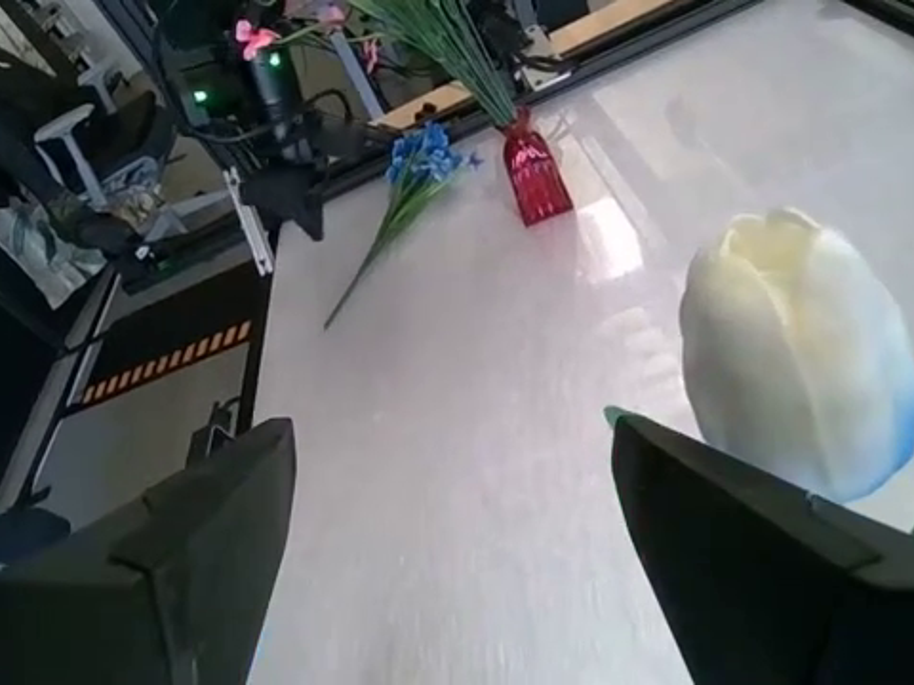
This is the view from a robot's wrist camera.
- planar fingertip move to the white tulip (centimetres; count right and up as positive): [5, 2]
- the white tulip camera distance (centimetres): 9
